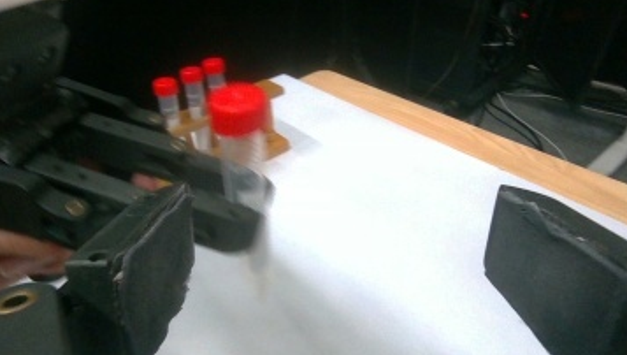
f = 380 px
### Tell me the distance from the viewpoint to pixel (441, 246). Give it in meters. Answer in a sentence.
I'd say 0.353 m.

### I'm trying to figure out if pixel (601, 178) or pixel (136, 296) is closer to the camera. Which? Tell me briefly.
Pixel (136, 296), by the look of it.

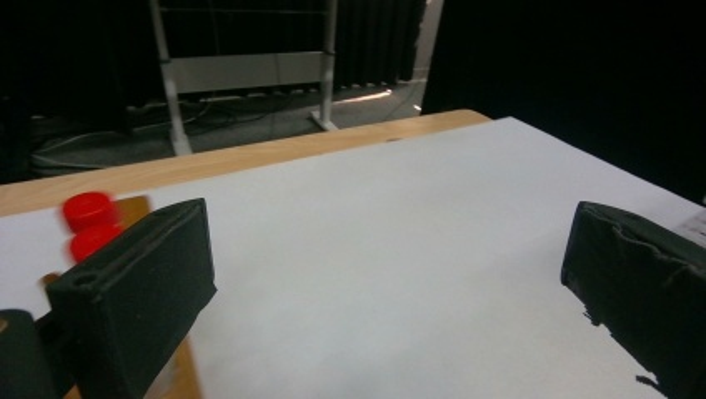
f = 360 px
### Tell me the distance from the viewpoint to pixel (490, 240). Give it in meters. Answer in a sentence.
I'd say 0.373 m.

### I'm trying to figure out if pixel (298, 113) or pixel (522, 273) is closer to the camera. Which? Tell me briefly.
Pixel (522, 273), by the look of it.

